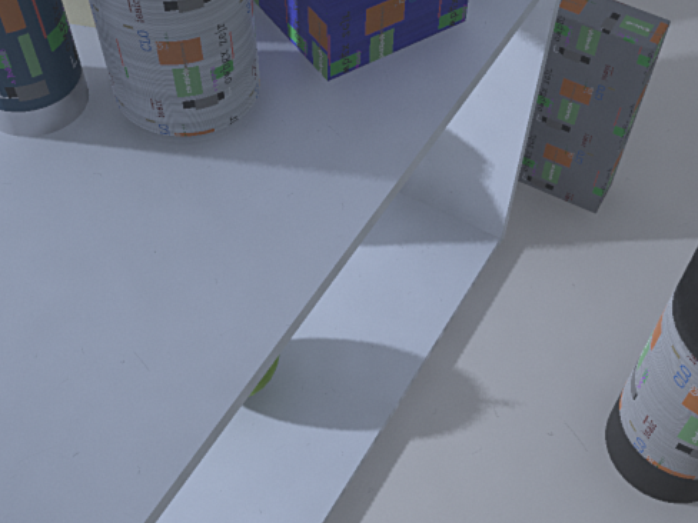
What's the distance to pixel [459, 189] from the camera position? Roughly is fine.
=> around 70 centimetres
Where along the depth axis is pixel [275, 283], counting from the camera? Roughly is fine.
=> around 38 centimetres
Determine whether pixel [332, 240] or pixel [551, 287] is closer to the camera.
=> pixel [332, 240]
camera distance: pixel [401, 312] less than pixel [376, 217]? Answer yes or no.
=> no
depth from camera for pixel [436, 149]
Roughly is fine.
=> around 68 centimetres
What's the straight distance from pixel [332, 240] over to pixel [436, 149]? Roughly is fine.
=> around 31 centimetres
